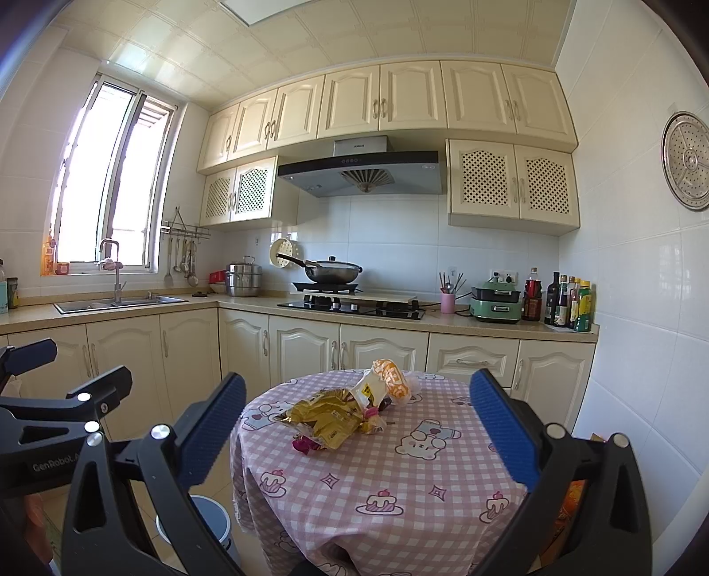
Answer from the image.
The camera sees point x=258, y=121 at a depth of 5.1 ft.
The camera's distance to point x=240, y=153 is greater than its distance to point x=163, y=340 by 1.6 ft.
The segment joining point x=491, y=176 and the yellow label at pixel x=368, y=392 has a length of 4.3 ft.
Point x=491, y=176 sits 4.0 ft from the camera.
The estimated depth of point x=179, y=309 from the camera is 4.0 ft.
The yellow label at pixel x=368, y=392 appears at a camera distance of 1.5 ft.
